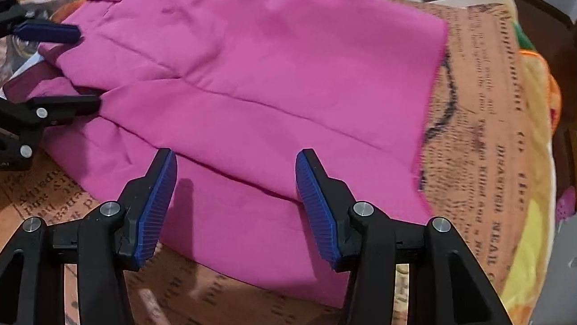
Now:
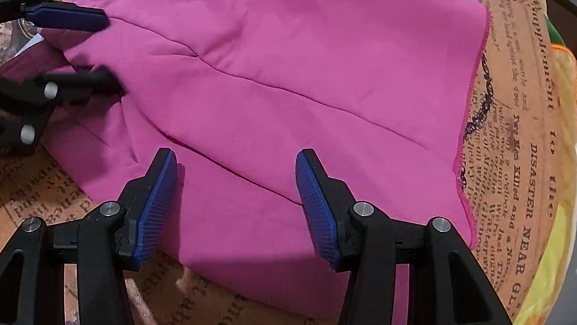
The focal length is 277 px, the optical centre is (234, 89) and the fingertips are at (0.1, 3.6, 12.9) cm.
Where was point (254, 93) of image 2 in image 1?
[231, 107]
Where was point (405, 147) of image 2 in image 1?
[363, 150]
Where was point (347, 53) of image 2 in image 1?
[312, 73]
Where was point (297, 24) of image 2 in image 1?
[270, 45]
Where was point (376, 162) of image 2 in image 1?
[336, 168]
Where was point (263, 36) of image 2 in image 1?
[239, 57]
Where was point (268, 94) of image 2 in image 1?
[243, 107]
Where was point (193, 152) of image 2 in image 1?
[183, 158]
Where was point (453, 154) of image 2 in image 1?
[411, 156]
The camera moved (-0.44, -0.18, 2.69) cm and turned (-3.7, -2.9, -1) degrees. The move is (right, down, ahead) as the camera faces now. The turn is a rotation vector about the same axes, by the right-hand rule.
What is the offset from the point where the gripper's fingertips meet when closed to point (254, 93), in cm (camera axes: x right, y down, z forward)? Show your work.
Match in image 1: (231, 107)
Lens distortion: small
Corrected for the turn = (231, 107) rotated by (3.7, 2.9, 1) degrees = (245, 89)
Disparity in x = 245 - 254 = -9 px, too small to triangulate
Depth ≈ 15.0 cm
Right of the camera = (x - centre x) × depth / focal length = (254 - 234) × 15.0 / 277 = 1.1 cm
Down from the camera = (y - centre y) × depth / focal length = (93 - 89) × 15.0 / 277 = 0.2 cm
Offset = (right, down, depth) - fingertips = (1.1, 0.2, 15.0) - (0.1, 3.6, 12.9) = (1.0, -3.4, 2.1) cm
Would closing now pinch that exact spot? no
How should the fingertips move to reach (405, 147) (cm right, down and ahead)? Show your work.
Match in image 1: (363, 150)
Lens distortion: too large to triangulate
Depth ≈ 12.5 cm
Right of the camera ≈ 9.1 cm
Down from the camera ≈ 3.1 cm
Offset = (right, down, depth) - fingertips = (9.1, 3.1, 12.5) - (0.1, 3.6, 12.9) = (9.0, -0.5, -0.4) cm
Would closing now pinch that exact spot? no
